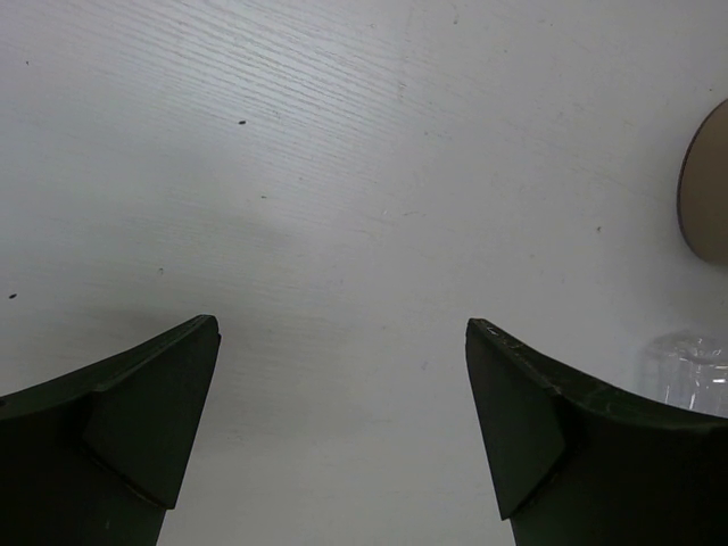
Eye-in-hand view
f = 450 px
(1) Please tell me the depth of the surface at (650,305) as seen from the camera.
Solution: That's 41.0 cm.
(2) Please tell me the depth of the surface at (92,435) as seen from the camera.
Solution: That's 8.1 cm.
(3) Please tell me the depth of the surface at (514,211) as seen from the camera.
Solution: That's 33.4 cm.
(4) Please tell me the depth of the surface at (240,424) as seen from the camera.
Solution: That's 29.9 cm.
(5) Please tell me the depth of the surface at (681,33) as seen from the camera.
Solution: That's 35.1 cm.
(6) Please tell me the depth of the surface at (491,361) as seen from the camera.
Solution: That's 12.1 cm.
